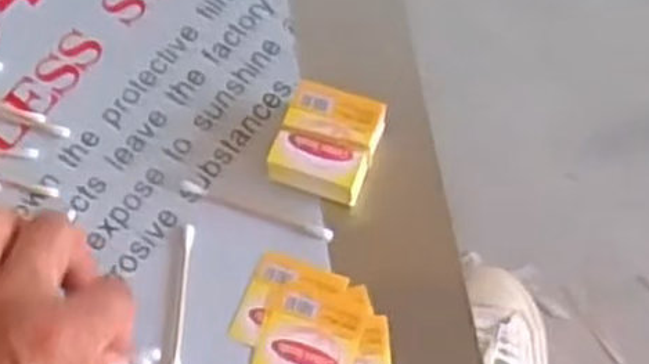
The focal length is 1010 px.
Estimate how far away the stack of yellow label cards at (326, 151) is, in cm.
45.2
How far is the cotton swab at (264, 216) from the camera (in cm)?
45.1
